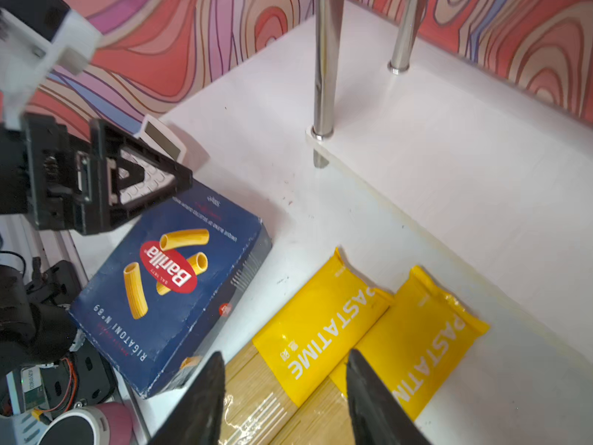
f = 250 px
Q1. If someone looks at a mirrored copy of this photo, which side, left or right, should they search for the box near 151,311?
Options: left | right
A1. right

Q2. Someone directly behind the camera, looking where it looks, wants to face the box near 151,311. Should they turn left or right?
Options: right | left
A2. left

